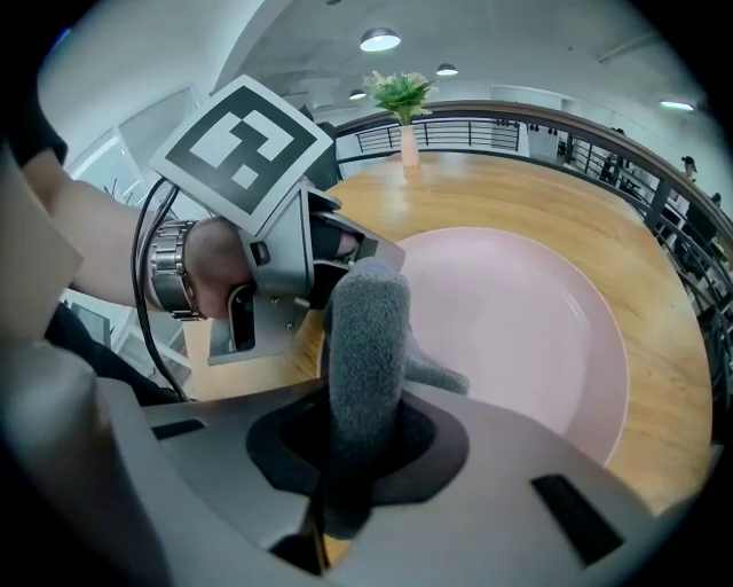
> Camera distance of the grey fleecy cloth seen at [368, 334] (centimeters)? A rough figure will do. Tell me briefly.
The grey fleecy cloth seen at [368, 334] appears at a camera distance of 7 cm.
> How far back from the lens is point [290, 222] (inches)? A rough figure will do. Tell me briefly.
Measured from the camera, point [290, 222] is 3 in away.
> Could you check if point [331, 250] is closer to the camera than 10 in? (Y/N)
Y
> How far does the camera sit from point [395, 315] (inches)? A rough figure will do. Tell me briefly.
Looking through the camera, point [395, 315] is about 3 in away.
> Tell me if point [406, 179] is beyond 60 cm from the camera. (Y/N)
N
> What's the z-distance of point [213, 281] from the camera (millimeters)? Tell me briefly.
From where the picture was taken, point [213, 281] is about 77 mm away.
